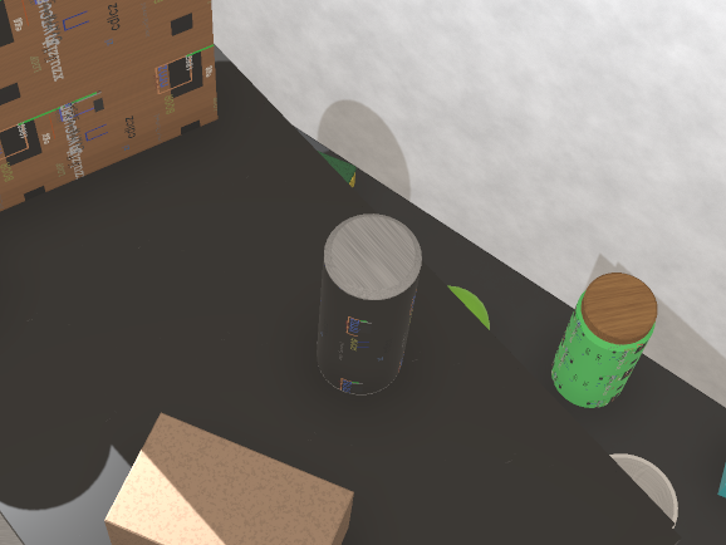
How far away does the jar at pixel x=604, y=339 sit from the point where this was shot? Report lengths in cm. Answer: around 109.2 cm
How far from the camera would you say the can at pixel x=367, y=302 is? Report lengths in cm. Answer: around 74.4 cm
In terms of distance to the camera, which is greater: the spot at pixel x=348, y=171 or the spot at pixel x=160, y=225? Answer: the spot at pixel x=348, y=171
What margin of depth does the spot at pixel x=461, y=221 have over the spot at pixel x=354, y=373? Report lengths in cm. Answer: around 114.4 cm
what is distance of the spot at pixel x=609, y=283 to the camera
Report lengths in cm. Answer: around 110.3 cm
